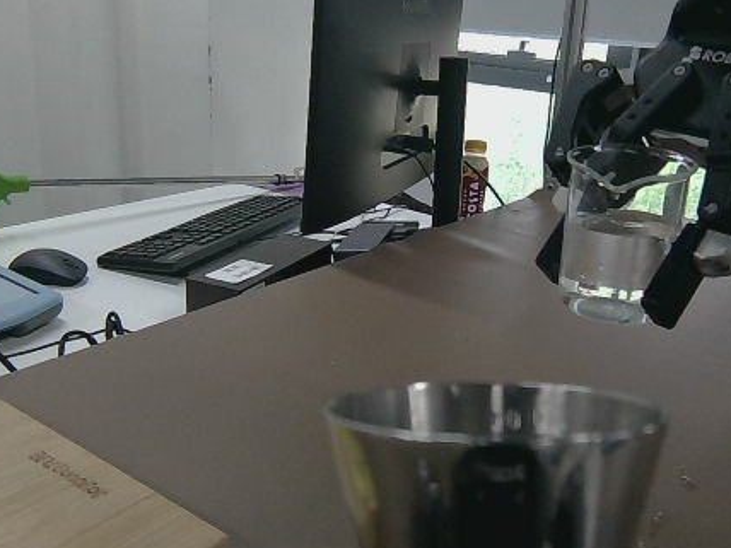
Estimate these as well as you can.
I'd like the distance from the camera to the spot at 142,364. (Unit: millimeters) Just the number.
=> 687
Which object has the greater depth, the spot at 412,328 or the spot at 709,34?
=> spot at 412,328
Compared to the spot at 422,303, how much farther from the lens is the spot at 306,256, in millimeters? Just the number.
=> 242
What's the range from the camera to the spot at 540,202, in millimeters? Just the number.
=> 1292
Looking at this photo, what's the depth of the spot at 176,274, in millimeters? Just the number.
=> 1154
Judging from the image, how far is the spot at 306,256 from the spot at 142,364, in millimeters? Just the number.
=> 432
